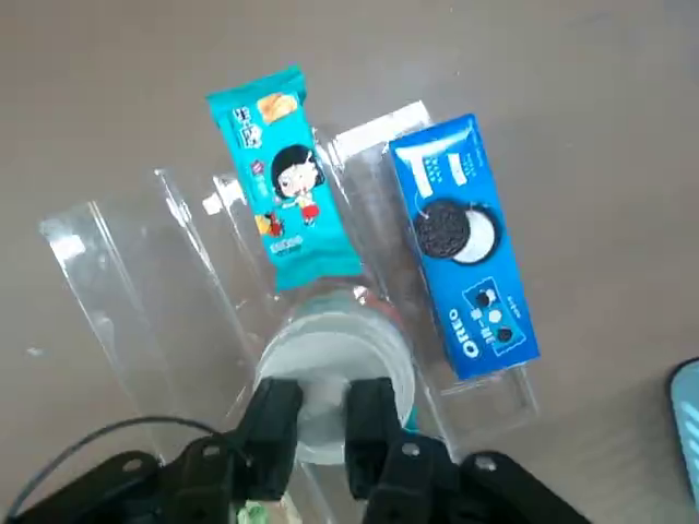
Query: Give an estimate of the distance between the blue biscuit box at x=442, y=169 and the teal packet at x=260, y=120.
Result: ~5 inches
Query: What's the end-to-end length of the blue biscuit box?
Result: ~7 inches
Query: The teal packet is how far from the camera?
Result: ~9 inches
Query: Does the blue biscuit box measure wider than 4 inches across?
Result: no
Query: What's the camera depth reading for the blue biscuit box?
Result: ~11 inches
